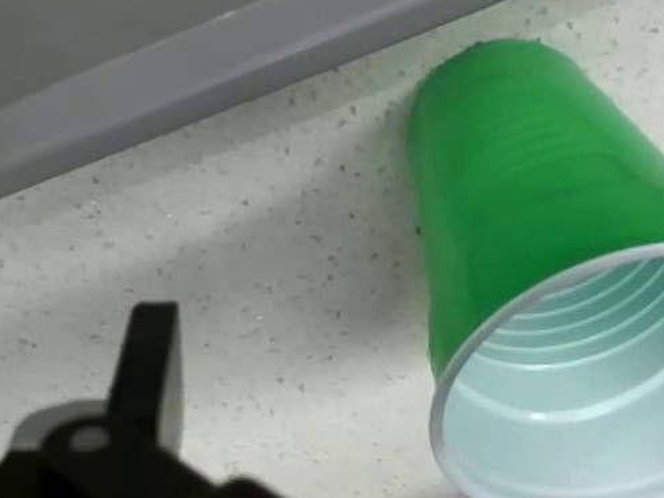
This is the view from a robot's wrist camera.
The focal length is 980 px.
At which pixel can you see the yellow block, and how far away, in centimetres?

not in the image

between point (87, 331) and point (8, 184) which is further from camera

point (87, 331)

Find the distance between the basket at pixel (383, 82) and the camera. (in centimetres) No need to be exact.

not in view

